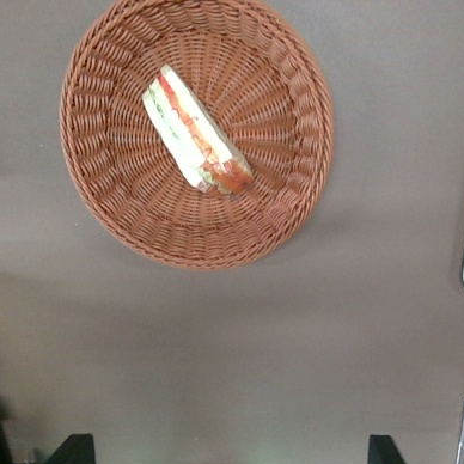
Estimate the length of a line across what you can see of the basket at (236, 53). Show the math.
True size ≈ 28.9 cm
Opposite edges: (61, 134), (331, 134)
Size in the image = 331 - 61 = 270 px
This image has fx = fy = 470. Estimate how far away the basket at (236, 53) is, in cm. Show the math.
Depth = focal length * true size / size in the image = 470 * 28.9 / 270 = 50.3 cm
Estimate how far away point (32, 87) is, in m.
0.53
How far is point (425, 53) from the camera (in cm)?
50.7
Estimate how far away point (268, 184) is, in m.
0.55
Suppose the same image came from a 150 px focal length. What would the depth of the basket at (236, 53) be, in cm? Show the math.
Depth = focal length * true size / size in the image = 150 * 28.9 / 270 = 16.1 cm
